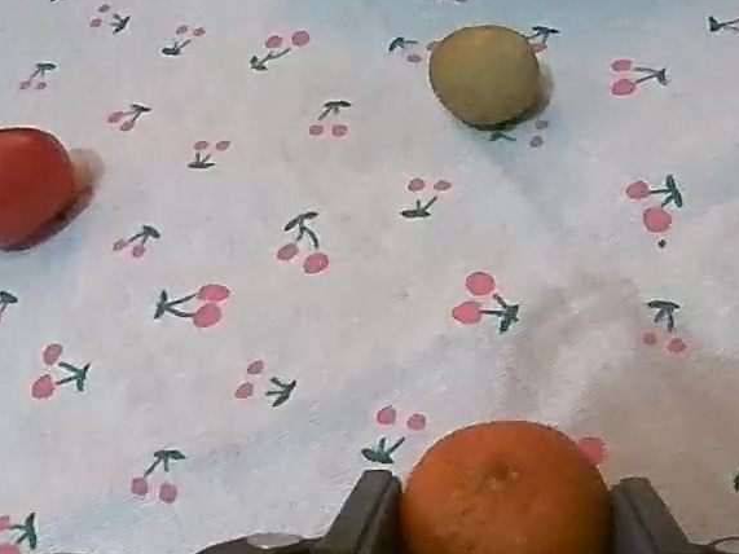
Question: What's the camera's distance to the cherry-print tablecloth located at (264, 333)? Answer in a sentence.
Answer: It's 20.6 centimetres away.

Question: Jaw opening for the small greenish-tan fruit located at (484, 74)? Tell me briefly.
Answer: Close to 2.6 centimetres.

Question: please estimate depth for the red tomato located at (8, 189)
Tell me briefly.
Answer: Approximately 21.6 centimetres.

